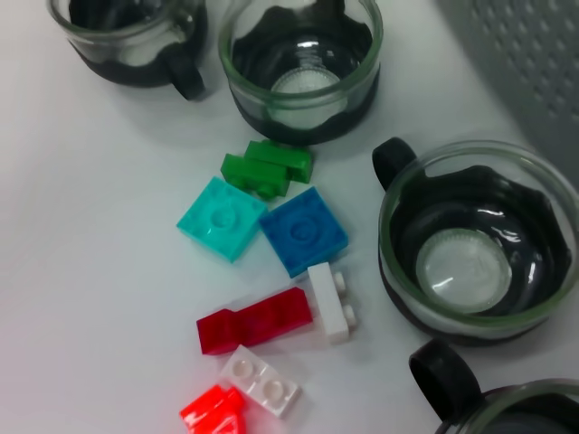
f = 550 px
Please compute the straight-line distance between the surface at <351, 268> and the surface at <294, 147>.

Roughly 6.7 centimetres.

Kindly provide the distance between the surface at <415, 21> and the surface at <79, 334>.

Roughly 23.3 centimetres.

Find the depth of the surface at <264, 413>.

Roughly 22.6 centimetres.

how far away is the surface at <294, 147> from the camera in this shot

Roughly 26.9 centimetres.

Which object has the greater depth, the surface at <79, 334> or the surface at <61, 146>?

The surface at <61, 146>.

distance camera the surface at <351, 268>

Roughly 24.7 centimetres.

